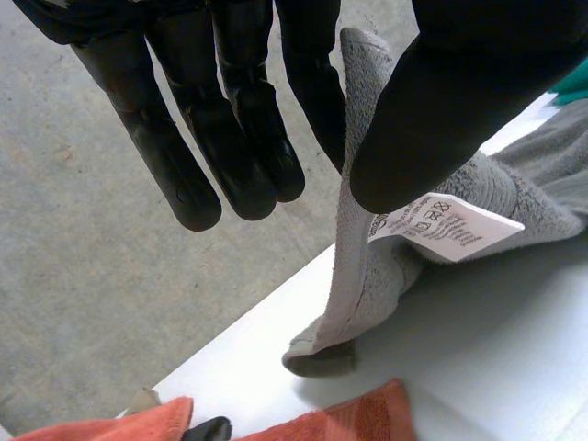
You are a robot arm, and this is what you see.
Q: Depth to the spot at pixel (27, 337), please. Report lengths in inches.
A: 22.7 in.
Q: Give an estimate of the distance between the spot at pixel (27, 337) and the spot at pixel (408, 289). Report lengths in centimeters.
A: 59.6 cm.
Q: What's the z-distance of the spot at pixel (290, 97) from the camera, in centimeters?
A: 71.7 cm.
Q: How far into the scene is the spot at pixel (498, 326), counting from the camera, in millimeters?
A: 284 mm.
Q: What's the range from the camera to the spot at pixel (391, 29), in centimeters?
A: 79.0 cm.
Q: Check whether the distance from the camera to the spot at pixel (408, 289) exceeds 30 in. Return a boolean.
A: False
